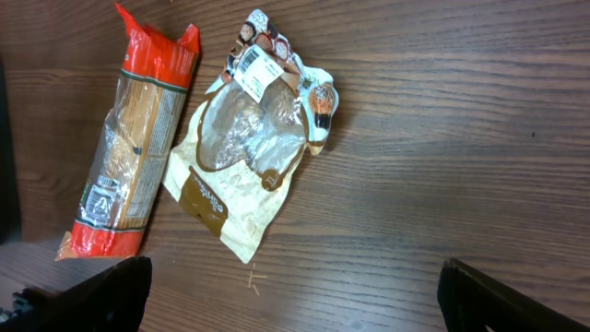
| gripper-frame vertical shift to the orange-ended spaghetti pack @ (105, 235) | 0.148 meters down |
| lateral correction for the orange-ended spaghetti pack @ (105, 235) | 0.219 meters left |
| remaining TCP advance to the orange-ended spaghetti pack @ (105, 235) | 0.207 meters |
